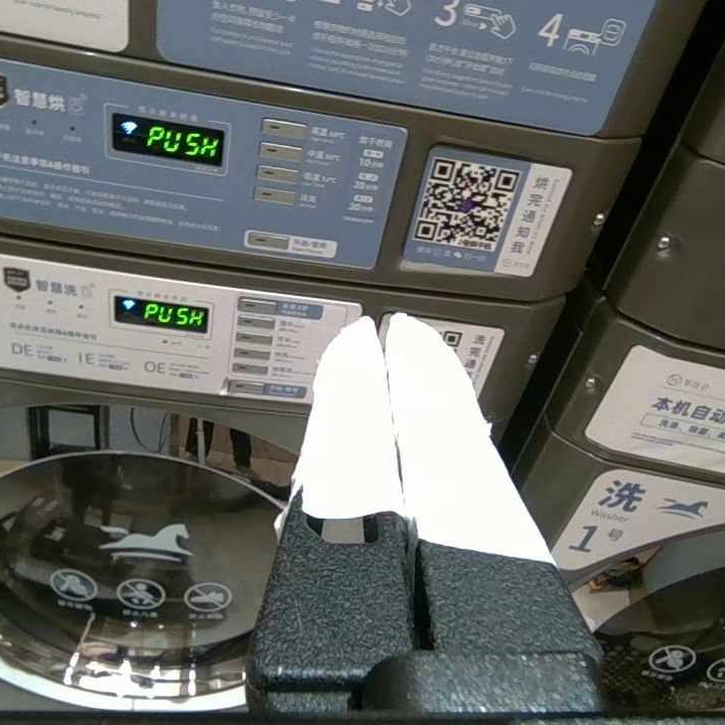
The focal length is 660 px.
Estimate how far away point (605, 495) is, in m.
0.600
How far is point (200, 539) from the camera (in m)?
0.675
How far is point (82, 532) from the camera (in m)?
0.662
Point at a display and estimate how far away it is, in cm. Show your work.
Pixel: (149, 137)
Edge pixels: (112, 130), (223, 149)
Span in the image = √((223 - 112)² + (149 - 130)²) = 113 px
True span ≈ 6.8 cm
Depth = focal length × true span / span in the image = 660 × 6.8 / 113 = 39.7 cm
